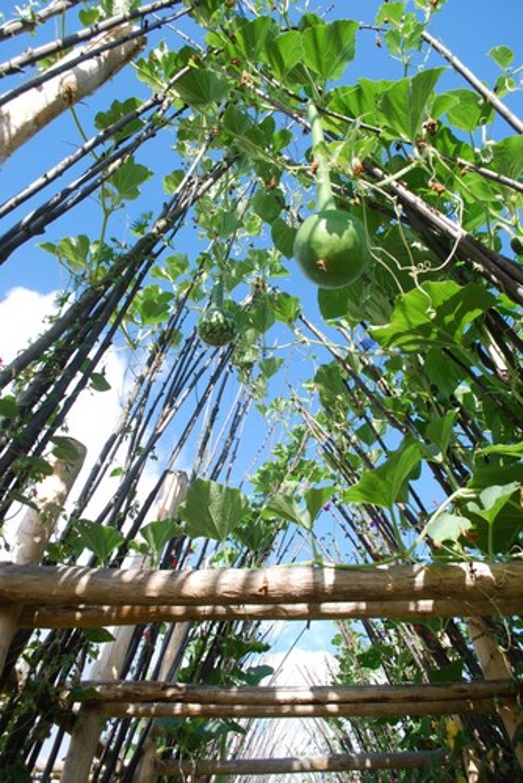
Comparing how far the large green leaf at (434, 315) and the green gourd at (329, 230) are from the camera, the farther is the large green leaf.
From the lens, the gourd stem at (321, 163) is about 5.4 ft away.
Based on the photo, the length of the large green leaf at (434, 315) is estimated at 0.8 ft.
In the real world, the longest dimension of the gourd stem at (321, 163) is about 0.6 ft.
